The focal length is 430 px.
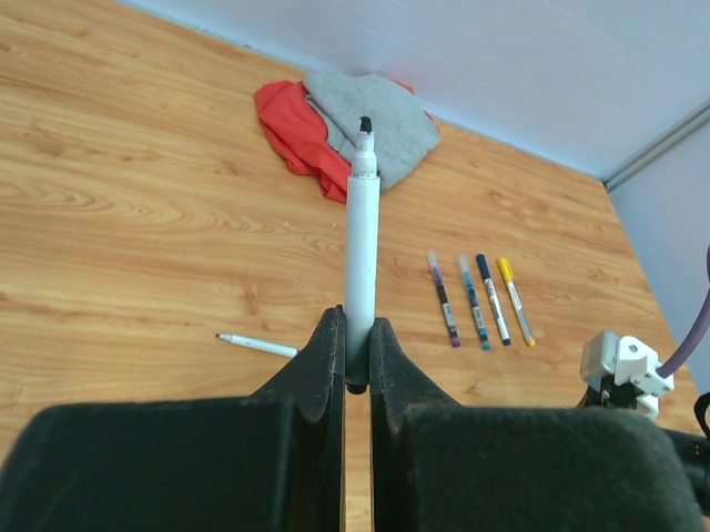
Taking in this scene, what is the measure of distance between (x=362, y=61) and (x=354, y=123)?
179 mm

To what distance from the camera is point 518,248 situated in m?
0.716

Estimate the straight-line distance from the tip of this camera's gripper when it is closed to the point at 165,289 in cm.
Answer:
33.3

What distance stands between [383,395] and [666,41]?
0.920 m

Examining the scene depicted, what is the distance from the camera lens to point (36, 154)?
430mm

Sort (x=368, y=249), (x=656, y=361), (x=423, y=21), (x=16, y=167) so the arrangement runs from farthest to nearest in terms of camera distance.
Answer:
(x=423, y=21) → (x=16, y=167) → (x=656, y=361) → (x=368, y=249)

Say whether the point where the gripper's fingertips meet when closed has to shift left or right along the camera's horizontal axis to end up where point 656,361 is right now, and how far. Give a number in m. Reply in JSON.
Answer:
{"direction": "right", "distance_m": 0.210}

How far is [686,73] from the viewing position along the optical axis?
2.574ft

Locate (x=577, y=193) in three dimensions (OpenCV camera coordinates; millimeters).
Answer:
(454, -162, 907)

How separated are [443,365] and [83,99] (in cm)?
52.0

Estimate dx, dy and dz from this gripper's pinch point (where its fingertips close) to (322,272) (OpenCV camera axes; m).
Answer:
(-0.046, -0.016, 0.367)

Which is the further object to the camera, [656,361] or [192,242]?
[192,242]

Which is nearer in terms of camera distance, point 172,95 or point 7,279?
point 7,279

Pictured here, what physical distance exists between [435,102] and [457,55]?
0.095m

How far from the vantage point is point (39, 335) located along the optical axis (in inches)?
14.04

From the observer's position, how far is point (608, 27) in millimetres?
695

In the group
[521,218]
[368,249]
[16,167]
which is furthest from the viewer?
[521,218]

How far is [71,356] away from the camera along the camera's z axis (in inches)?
14.16

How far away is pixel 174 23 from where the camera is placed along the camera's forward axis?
61.2 cm

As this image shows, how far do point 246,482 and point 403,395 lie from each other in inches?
2.09

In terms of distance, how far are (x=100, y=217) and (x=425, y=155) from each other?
45.9cm

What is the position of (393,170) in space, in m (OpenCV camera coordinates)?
(0.045, -0.142, 0.616)

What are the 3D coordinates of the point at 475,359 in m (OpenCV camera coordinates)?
(0.146, 0.115, 0.555)

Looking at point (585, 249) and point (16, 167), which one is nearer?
point (16, 167)

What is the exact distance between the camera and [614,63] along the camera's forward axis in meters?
0.756

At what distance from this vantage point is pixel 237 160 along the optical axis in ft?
1.782

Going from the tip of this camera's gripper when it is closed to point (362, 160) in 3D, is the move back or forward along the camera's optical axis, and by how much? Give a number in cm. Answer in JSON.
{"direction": "back", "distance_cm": 3.3}
